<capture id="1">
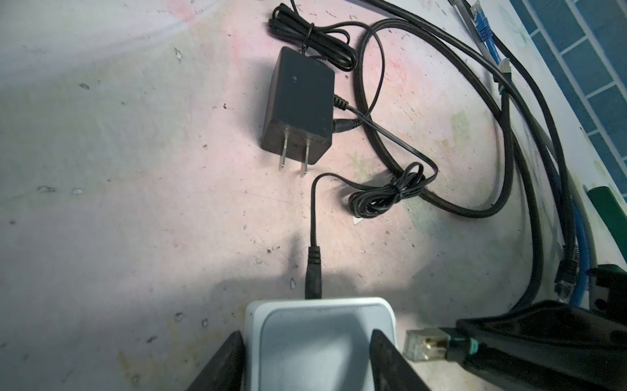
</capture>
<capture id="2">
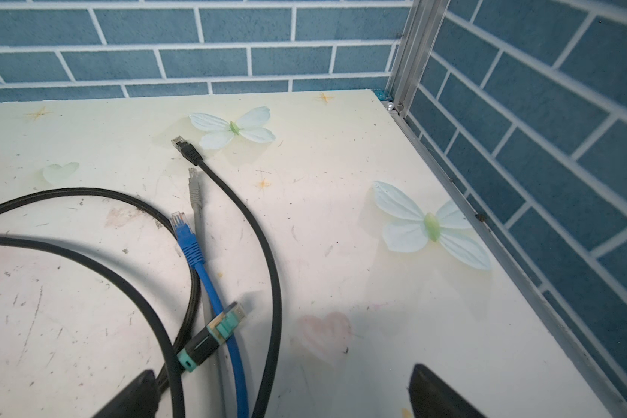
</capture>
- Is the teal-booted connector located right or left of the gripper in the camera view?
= left
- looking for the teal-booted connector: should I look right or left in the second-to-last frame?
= right
